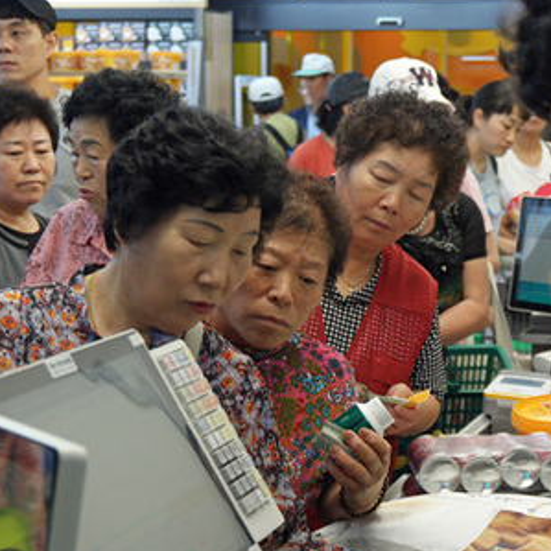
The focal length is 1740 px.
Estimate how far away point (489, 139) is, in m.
4.775
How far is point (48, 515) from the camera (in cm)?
149.0
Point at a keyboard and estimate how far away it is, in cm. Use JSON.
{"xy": [218, 439], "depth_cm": 188.5}
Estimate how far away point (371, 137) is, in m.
3.017
